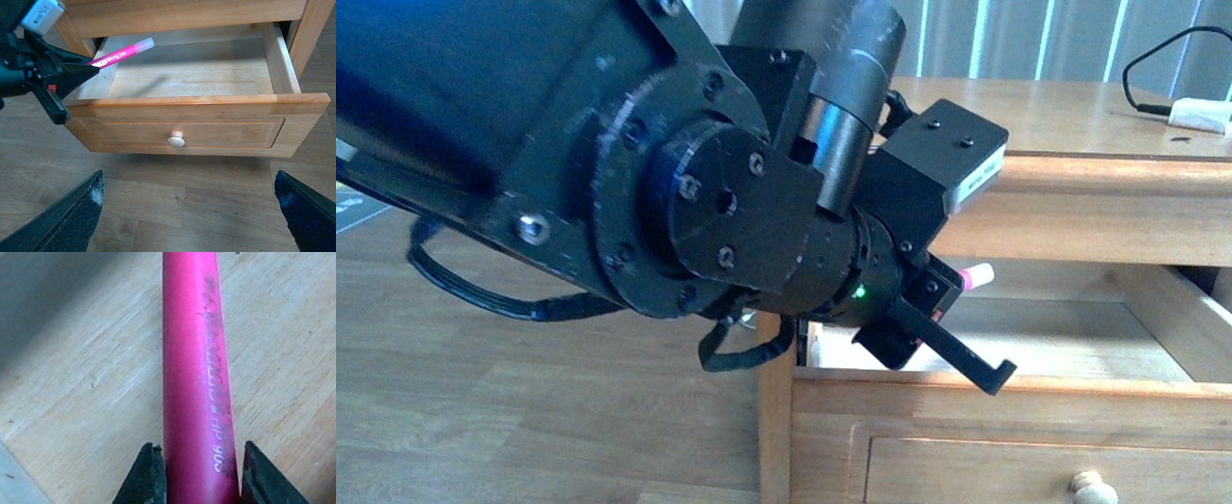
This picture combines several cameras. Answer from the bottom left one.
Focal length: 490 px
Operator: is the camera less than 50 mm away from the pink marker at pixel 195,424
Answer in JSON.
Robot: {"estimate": false}
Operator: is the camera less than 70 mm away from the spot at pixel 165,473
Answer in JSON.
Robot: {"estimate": false}
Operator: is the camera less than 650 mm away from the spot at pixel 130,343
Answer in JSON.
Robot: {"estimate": true}
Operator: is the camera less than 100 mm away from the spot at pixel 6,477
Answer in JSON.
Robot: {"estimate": false}
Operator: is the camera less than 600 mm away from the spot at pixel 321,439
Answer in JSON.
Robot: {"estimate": true}
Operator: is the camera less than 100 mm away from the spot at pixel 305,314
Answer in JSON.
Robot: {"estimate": false}
